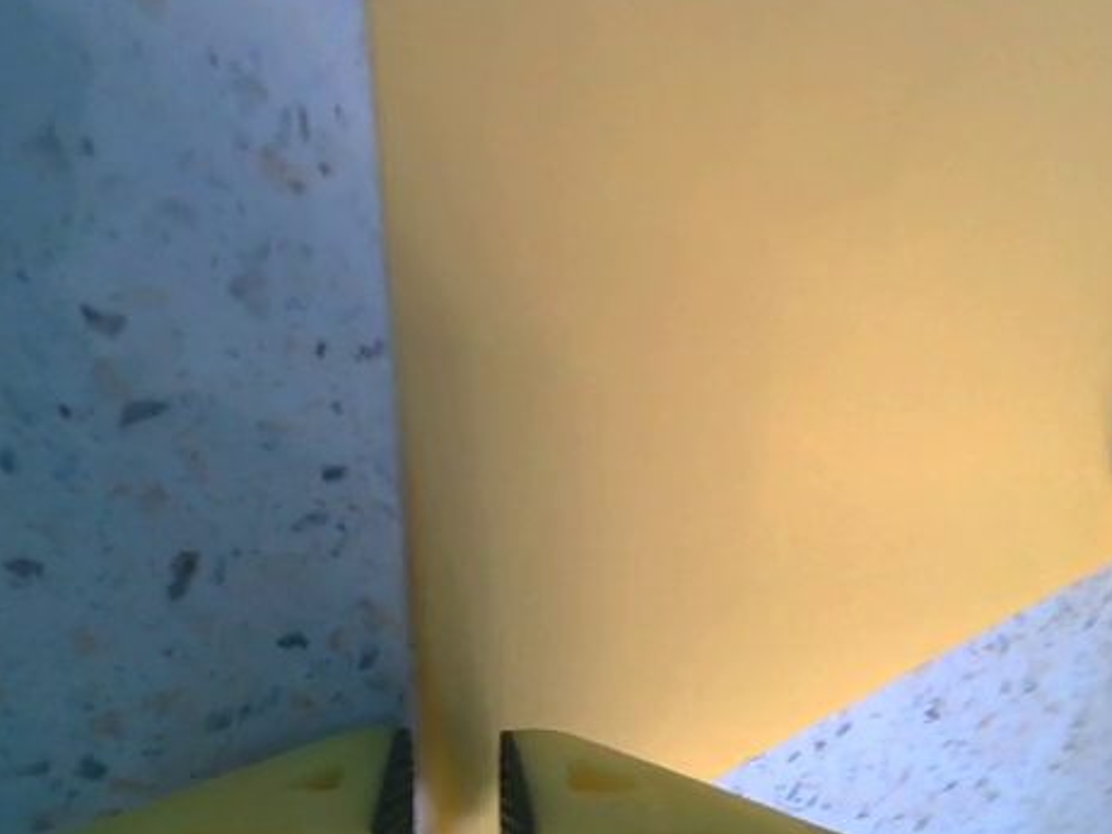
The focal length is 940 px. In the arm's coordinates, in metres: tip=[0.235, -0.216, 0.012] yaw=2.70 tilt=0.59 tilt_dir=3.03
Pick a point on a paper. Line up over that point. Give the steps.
Paper: at (804, 251)
Where the gripper would land: (433, 754)
Error right in the image ~ 0.048 m
Error up in the image ~ 0.049 m
Image right, in the arm's axes = (cos(yaw), sin(yaw)) = (cos(2.70), sin(2.70)) = (-0.904, 0.427)
Image up, in the arm's axes = (-sin(yaw), cos(yaw)) = (-0.427, -0.904)
Move = error right * image right + error up * image up = 0.048 * (-0.904, 0.427) + 0.049 * (-0.427, -0.904) = (-0.064, -0.024) m
Target = tip + move = (0.235, -0.216) + (-0.064, -0.024) = (0.171, -0.240) m
Distance to move = sqrt((-0.064)**2 + (-0.024)**2) = 0.068 m
Lined up before moving (within 0.02 m)? 0.068 >= 0.02, so no
